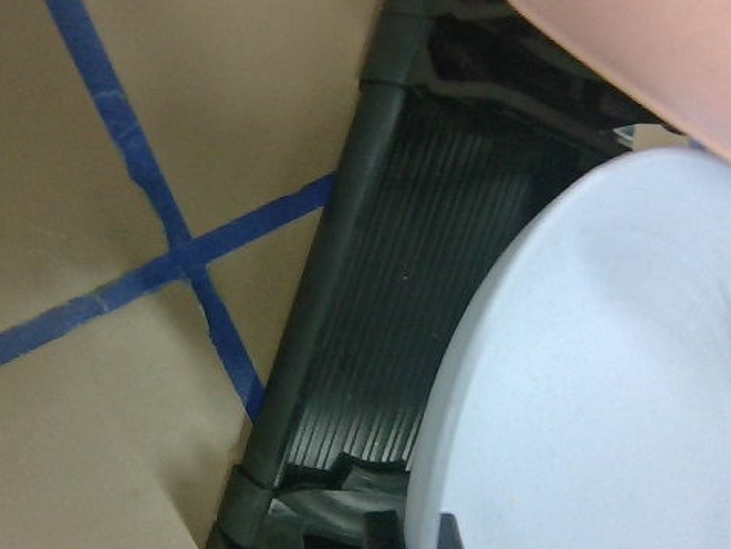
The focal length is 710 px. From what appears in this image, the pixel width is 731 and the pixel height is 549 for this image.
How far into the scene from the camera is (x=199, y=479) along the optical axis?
0.258 metres

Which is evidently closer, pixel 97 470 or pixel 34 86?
pixel 34 86

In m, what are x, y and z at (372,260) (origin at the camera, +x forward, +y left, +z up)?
(0.252, -0.002, 0.005)

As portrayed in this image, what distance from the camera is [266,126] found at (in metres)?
0.243

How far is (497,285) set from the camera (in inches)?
5.91

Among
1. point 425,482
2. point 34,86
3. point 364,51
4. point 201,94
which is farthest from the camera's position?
point 364,51

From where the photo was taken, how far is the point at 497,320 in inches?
5.93

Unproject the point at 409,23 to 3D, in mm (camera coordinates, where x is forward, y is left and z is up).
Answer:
(240, -14, 83)

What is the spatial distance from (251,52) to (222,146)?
0.032m

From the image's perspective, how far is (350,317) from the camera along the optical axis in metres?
0.252

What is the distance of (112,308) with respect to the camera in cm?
23.1

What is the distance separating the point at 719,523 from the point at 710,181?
0.113 meters

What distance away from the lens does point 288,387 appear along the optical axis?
24.9cm

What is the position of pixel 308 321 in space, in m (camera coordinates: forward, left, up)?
(0.248, 0.020, -0.017)

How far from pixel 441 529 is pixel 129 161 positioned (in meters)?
0.150

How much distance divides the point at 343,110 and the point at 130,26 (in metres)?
0.075

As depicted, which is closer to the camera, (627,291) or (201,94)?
(627,291)

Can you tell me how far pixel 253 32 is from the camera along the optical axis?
23.5 cm

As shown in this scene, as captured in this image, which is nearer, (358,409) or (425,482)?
(425,482)

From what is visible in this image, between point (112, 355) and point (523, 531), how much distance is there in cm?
14.1

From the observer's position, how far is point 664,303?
0.208 metres

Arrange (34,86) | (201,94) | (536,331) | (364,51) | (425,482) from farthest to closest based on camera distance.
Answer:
(364,51) > (201,94) > (34,86) > (536,331) > (425,482)

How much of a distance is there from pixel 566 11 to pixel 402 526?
12.0cm
